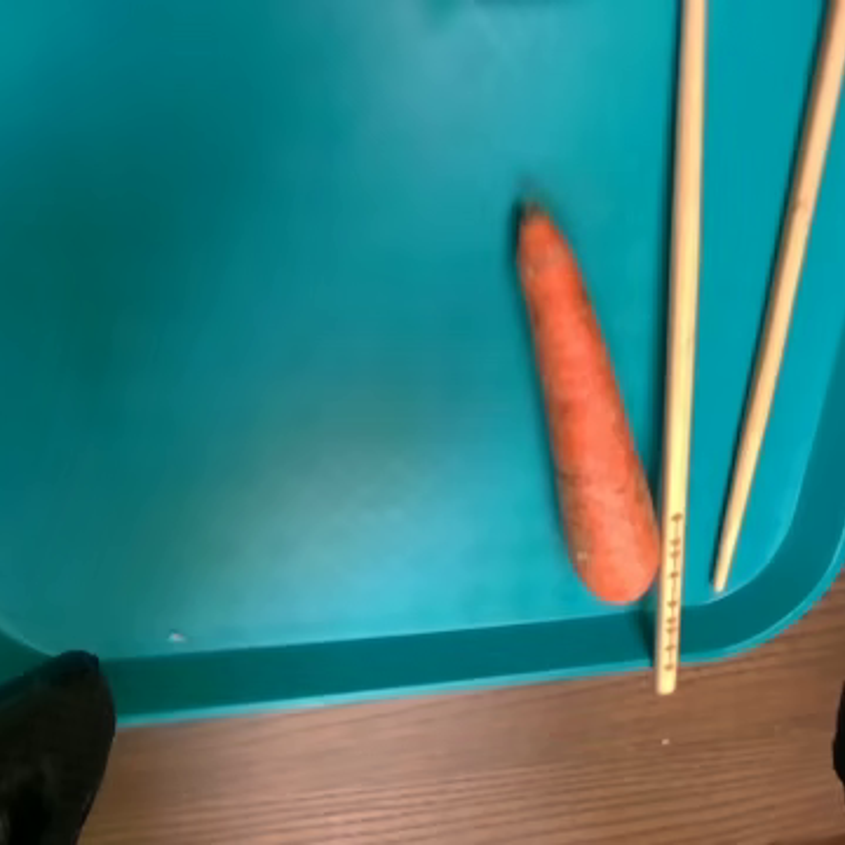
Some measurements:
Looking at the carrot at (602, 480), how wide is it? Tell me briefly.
About 2.1 centimetres, judging by the image.

